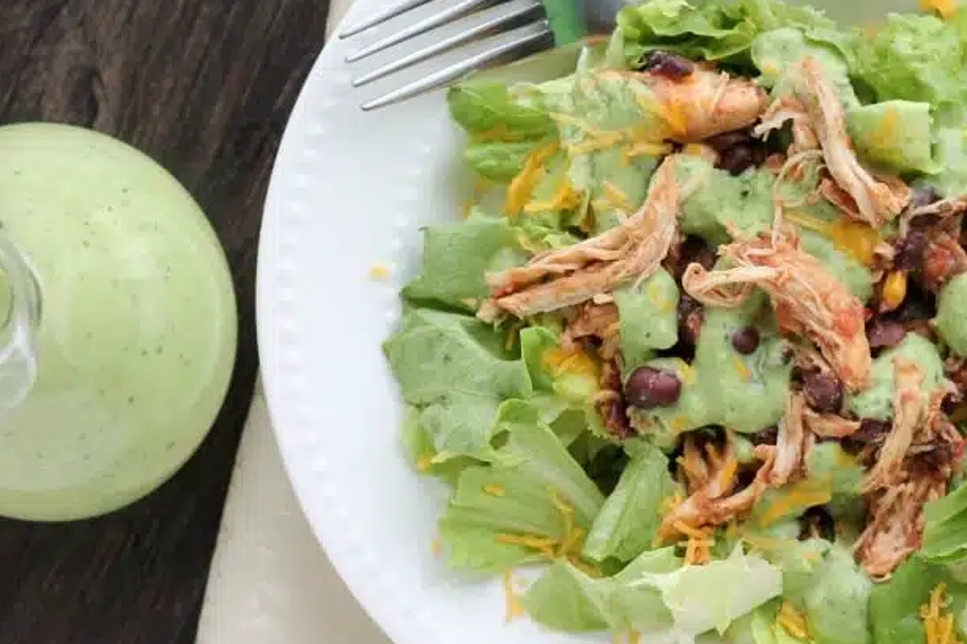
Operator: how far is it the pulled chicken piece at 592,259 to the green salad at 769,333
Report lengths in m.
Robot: Around 0.049 meters.
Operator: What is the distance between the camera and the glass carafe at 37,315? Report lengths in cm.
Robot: Approximately 51.7 centimeters.
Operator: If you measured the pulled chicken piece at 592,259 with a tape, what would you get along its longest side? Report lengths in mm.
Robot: Somewhere around 57 millimeters.
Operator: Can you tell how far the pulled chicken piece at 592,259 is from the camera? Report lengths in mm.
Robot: 566 millimeters.
